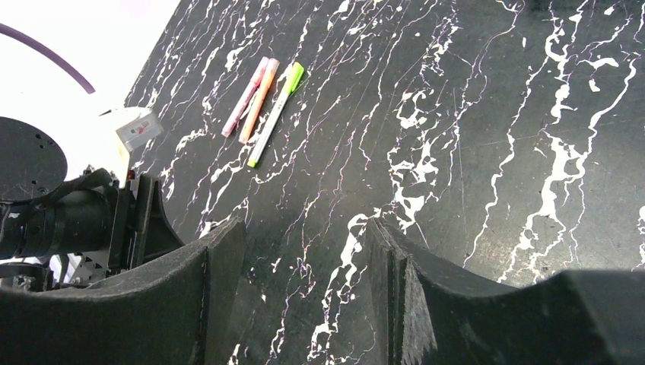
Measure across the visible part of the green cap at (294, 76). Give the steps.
Real span ≈ 3.9 cm
Edge pixels: (288, 93), (299, 63)
Span in the image = sqrt((299 - 288)^2 + (93 - 63)^2) = 32 px
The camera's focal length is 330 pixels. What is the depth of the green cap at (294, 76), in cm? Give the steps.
Depth = focal length * real span / span in the image = 330 * 3.9 / 32 = 40.2 cm
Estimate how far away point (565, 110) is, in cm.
25.2
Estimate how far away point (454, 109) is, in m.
0.30
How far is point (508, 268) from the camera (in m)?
0.24
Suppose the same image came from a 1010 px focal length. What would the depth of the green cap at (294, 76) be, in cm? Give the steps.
Depth = focal length * real span / span in the image = 1010 * 3.9 / 32 = 123.1 cm
